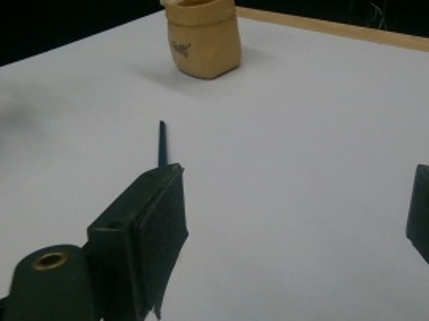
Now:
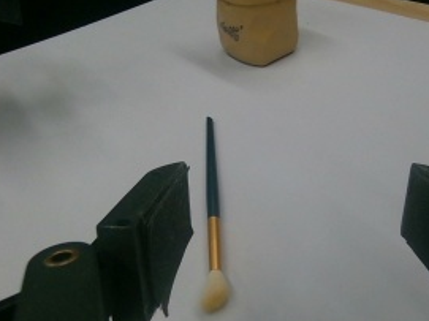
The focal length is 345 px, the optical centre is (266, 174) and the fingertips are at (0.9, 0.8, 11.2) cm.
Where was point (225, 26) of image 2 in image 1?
[176, 44]
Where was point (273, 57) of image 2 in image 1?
[220, 71]
